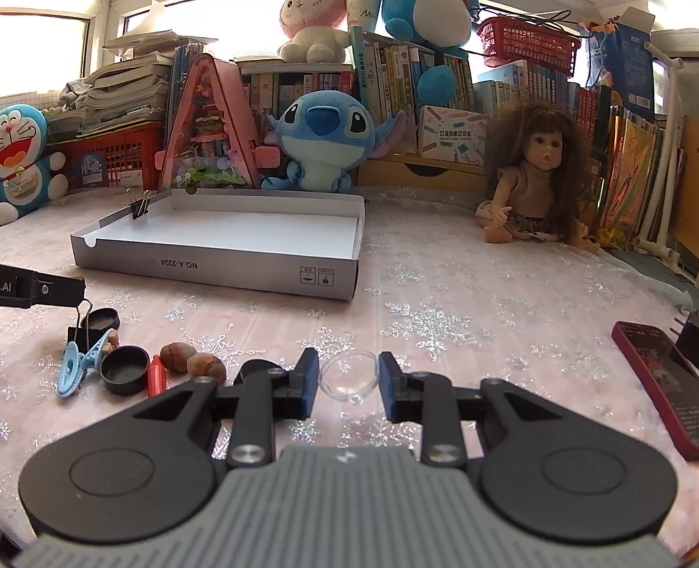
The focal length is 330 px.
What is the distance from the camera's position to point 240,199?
0.462 metres

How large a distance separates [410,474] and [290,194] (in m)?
0.445

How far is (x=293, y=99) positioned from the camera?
0.563 meters

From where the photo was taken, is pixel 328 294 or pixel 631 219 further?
pixel 631 219

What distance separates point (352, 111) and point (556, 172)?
0.330 metres

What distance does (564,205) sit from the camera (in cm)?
43.9

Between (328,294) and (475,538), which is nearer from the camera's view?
(475,538)

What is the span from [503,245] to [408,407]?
0.401m

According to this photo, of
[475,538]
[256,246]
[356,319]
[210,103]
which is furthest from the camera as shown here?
[210,103]

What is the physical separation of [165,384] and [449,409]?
6.12 inches

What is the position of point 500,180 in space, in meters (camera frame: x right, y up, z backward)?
(0.242, 0.164, -0.483)

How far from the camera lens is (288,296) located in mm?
269

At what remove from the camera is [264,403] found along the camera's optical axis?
0.077m

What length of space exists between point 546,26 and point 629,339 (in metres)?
0.644

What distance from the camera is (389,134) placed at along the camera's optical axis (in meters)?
0.504

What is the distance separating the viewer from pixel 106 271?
0.902ft

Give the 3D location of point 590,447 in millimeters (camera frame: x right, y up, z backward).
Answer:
(48, -33, -49)

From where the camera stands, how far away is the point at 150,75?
1.492 feet

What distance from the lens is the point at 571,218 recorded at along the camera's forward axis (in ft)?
1.455

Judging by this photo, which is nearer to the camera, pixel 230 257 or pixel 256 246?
pixel 230 257

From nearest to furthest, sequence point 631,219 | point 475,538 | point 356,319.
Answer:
point 475,538, point 356,319, point 631,219

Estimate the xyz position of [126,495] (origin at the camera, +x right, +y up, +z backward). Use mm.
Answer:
(-37, -36, -38)

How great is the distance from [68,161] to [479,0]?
3.282 feet
